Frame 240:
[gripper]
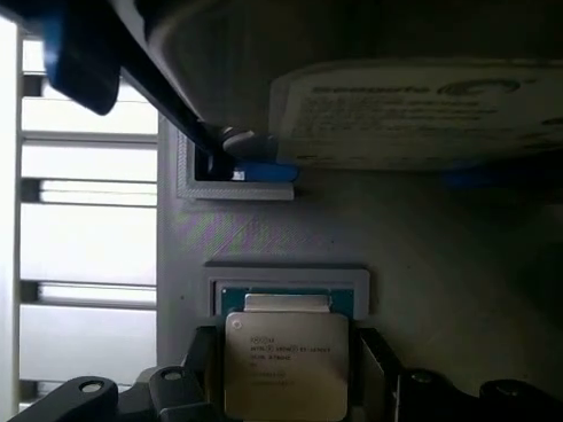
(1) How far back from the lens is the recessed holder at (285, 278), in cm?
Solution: 15.1 centimeters.
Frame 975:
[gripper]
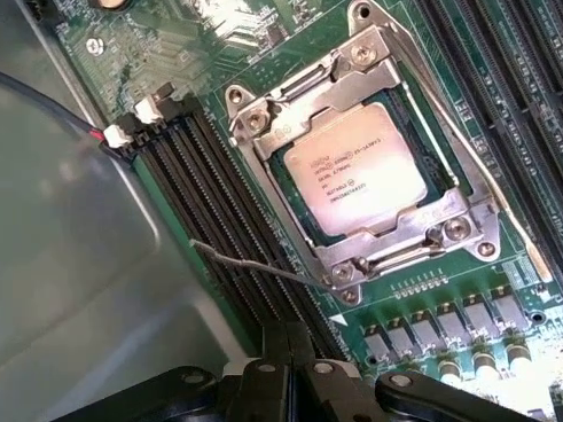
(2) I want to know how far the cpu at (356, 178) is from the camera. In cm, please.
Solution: 16.8 centimeters.
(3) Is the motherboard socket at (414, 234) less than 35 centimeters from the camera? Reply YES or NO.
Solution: YES.
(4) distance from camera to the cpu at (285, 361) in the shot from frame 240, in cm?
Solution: 14.5 centimeters.
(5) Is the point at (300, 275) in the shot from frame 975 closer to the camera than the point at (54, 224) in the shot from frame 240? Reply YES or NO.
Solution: NO.
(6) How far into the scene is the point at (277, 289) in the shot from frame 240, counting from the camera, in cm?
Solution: 15.1 centimeters.
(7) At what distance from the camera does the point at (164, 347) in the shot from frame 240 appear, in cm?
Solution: 15.9 centimeters.
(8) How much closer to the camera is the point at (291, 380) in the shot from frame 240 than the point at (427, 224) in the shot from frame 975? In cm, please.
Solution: 2.2 centimeters.
